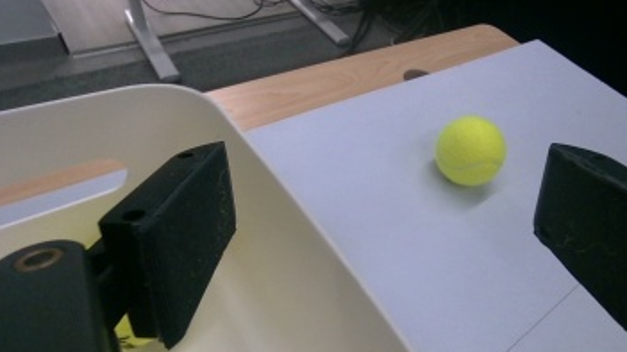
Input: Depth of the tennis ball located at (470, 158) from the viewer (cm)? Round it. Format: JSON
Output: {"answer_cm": 35}
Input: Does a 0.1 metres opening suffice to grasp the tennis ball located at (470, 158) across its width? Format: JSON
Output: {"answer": true}
